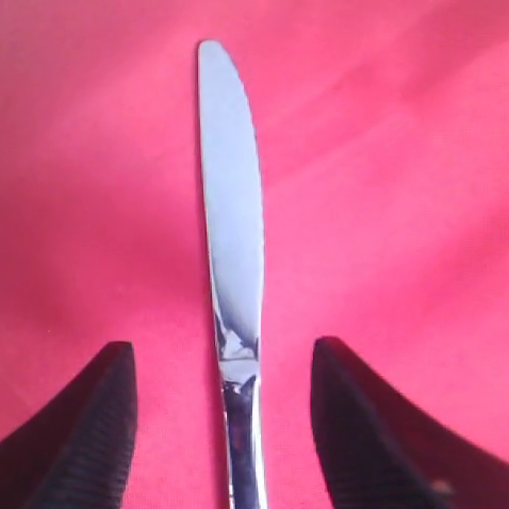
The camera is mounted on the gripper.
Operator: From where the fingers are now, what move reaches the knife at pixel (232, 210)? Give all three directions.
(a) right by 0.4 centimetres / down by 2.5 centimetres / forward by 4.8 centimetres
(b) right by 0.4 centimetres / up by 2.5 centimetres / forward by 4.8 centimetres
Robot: b
